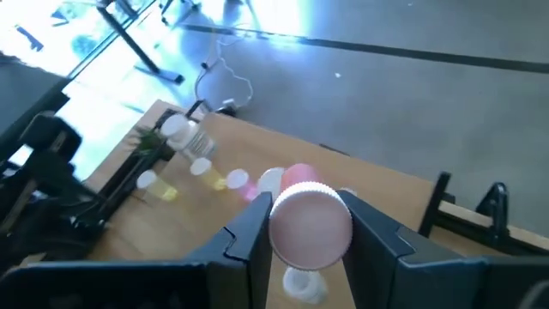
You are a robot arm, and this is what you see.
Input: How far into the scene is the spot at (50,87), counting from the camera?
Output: roughly 81 centimeters
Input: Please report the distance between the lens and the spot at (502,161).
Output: roughly 125 centimeters
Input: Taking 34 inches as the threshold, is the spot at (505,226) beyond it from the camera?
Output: no
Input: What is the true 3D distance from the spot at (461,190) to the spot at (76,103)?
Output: roughly 348 centimeters
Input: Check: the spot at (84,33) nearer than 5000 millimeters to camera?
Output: yes
